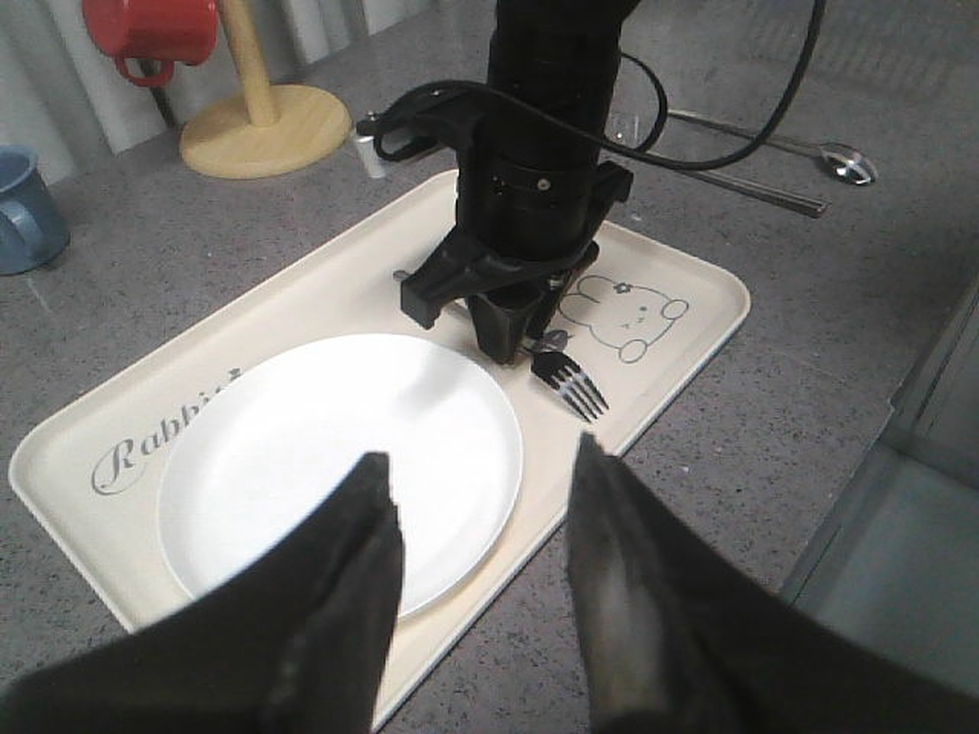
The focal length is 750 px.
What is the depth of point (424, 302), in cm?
34.6
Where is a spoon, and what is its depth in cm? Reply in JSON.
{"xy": [845, 161], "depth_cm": 57.6}
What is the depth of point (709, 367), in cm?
44.0
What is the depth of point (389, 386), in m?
0.434
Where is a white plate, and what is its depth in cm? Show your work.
Position in the image: (269, 447)
Edges: (170, 456), (520, 484)
Size in pixels = √((520 - 170)² + (484 - 456)²) = 351 px
True size ≈ 18.1 cm
Depth = focal length · true size / size in pixels = 750 · 18.1 / 351 = 38.7 cm
